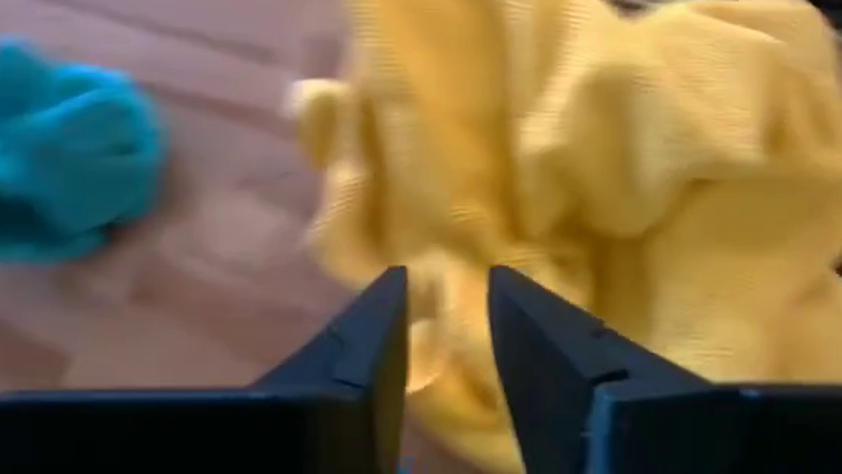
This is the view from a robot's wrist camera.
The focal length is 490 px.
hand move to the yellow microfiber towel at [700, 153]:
Right by 0.076 meters / up by 0.018 meters / forward by 0.045 meters
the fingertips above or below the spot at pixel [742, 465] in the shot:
Above
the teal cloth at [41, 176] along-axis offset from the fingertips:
0.167 meters
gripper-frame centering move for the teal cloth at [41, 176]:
Left by 0.219 meters / down by 0.027 meters
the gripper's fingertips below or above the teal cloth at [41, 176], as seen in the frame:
Below
